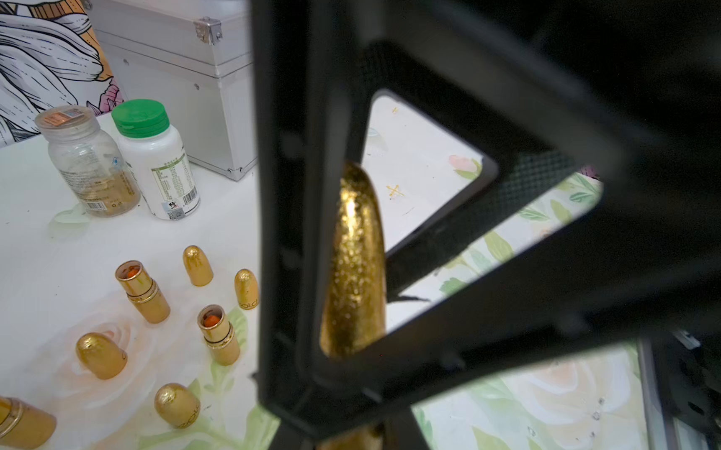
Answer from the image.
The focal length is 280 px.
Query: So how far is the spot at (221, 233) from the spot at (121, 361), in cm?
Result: Roughly 13.1 centimetres.
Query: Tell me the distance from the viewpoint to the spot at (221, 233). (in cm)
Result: Roughly 29.9 centimetres.
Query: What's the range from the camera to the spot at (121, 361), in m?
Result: Roughly 0.204 metres.
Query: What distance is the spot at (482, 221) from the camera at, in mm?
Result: Roughly 73 millimetres.
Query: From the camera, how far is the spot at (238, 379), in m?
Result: Roughly 0.214 metres.
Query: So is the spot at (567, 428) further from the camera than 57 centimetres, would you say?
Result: No.
